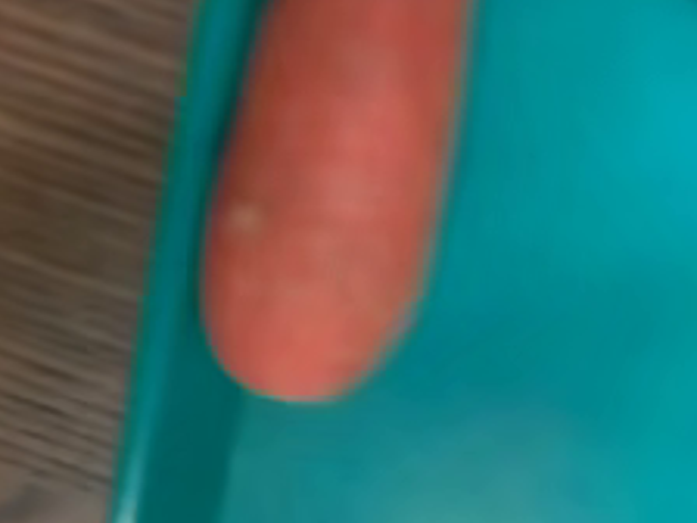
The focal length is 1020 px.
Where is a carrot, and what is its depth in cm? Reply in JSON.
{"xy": [340, 144], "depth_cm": 12.6}
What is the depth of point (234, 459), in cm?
17.3
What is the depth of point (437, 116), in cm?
13.0
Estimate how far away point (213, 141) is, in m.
0.142
